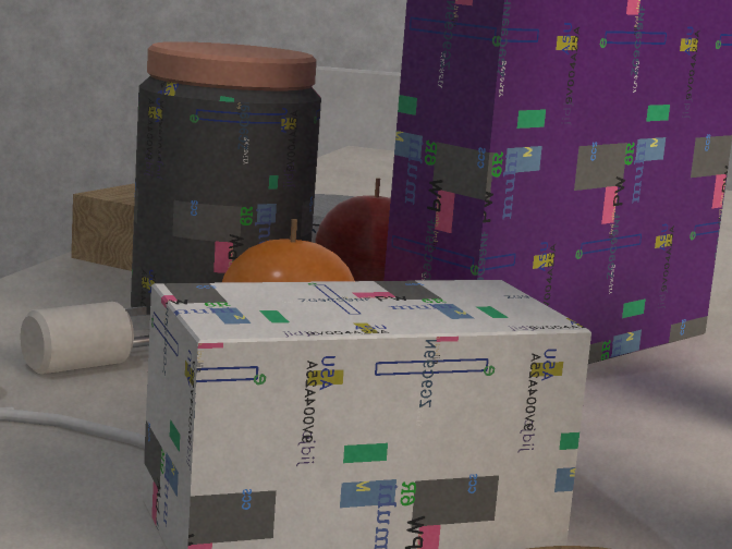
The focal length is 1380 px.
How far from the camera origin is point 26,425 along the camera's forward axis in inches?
20.79

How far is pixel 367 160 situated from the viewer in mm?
1255

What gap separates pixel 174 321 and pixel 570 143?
0.260m

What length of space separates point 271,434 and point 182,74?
10.71 inches

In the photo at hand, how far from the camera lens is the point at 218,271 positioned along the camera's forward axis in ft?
2.112

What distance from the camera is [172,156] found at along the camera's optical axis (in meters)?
0.637

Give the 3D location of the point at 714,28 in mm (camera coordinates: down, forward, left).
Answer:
(-121, 680, -172)

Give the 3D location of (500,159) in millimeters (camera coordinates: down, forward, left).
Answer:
(-49, 584, -57)

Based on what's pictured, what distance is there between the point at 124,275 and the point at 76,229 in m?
0.048

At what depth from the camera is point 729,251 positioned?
97.0cm

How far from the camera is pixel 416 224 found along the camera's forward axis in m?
0.613

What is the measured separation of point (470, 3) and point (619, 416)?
18.7 centimetres

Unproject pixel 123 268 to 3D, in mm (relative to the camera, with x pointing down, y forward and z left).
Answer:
(-3, 782, 137)

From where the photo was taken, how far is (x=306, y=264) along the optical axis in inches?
23.40

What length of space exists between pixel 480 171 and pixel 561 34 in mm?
71

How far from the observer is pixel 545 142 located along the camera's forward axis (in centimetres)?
60.3

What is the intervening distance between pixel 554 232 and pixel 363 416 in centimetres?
23.6

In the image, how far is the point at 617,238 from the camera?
659 mm
